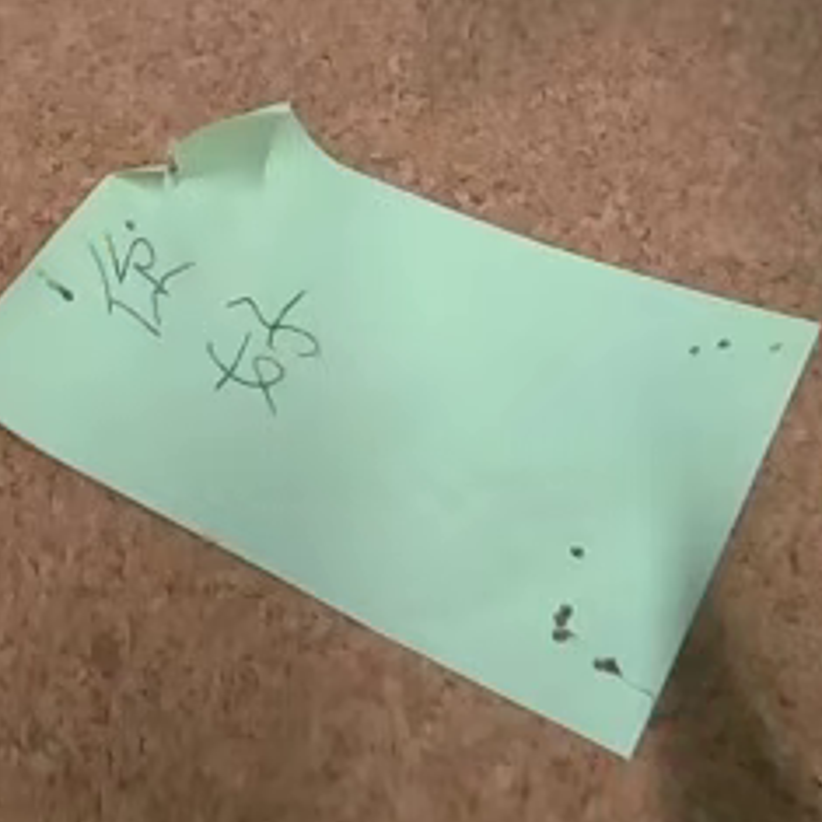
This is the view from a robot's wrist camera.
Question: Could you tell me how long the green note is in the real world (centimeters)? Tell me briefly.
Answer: Roughly 7.6 centimeters.

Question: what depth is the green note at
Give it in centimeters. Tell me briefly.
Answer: 13.7 centimeters from the camera.

